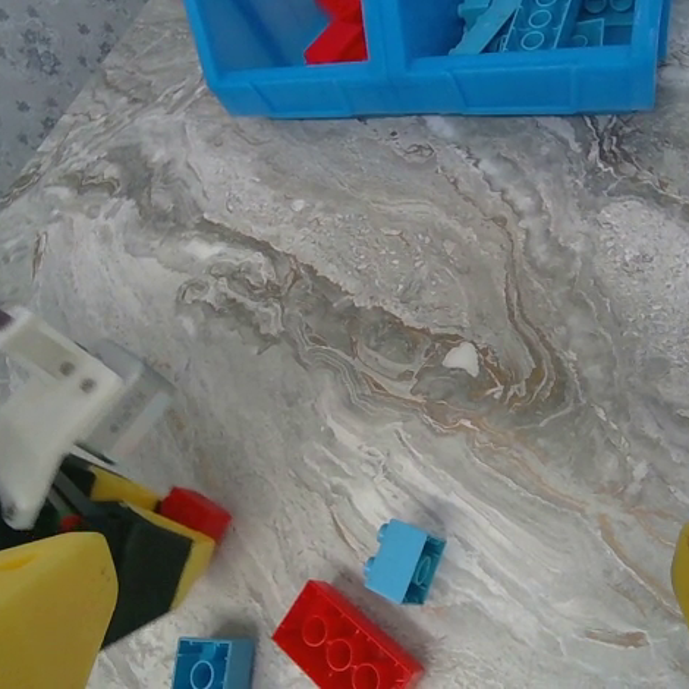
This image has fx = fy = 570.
After rotating the image 180 degrees, does the plain light blue lego @ [207, 663] appear to the left of the light blue plastic brick @ [400, 572]?
=> no
If the plain light blue lego @ [207, 663] and the light blue plastic brick @ [400, 572] were swept leftward together in the camera's view, which of the light blue plastic brick @ [400, 572] or the plain light blue lego @ [207, 663] would be at the back, liable to be bumped from behind?
=> the light blue plastic brick
